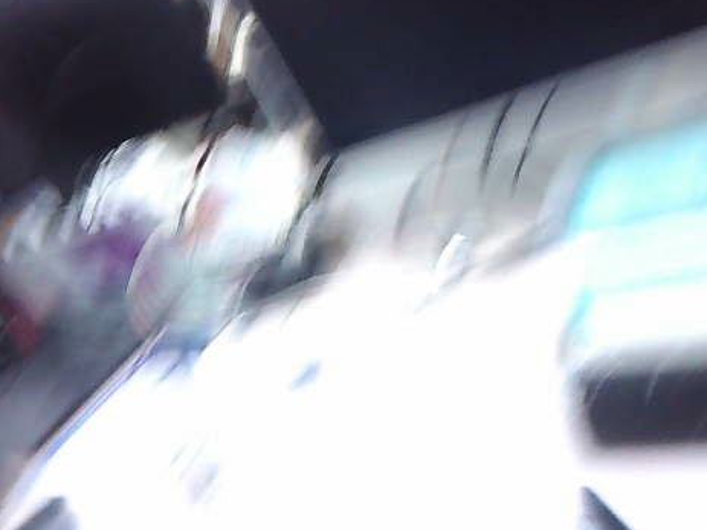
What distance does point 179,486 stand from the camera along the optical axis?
552 millimetres

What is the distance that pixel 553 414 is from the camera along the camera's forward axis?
0.423 meters

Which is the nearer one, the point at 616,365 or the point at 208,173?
the point at 616,365

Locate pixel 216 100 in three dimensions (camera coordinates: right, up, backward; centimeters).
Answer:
(-14.1, 17.0, -72.0)

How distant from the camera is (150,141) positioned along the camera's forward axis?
2.345 feet

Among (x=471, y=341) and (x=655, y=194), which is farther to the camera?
(x=471, y=341)

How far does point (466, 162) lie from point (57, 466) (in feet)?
1.488

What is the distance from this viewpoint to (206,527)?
1.631 ft

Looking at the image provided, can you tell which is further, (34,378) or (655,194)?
(34,378)

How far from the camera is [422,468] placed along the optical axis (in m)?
0.440

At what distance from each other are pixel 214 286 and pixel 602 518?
654mm

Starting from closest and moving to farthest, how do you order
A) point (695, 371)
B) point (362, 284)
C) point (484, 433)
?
1. point (695, 371)
2. point (484, 433)
3. point (362, 284)

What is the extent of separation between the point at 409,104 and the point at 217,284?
0.956 feet

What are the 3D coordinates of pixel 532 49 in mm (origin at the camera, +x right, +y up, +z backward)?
(128, 154, -485)

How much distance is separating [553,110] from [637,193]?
12.5 cm

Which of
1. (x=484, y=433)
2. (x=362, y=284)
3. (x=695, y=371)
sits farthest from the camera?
(x=362, y=284)

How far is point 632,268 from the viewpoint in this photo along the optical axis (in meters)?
0.363

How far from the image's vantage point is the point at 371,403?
0.524 meters

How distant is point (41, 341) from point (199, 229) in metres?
0.283

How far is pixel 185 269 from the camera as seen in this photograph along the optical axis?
0.715 meters

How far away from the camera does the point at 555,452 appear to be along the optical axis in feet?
1.303

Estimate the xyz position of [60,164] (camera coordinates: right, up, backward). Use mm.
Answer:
(-314, 109, -766)

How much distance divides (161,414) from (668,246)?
1.519 feet
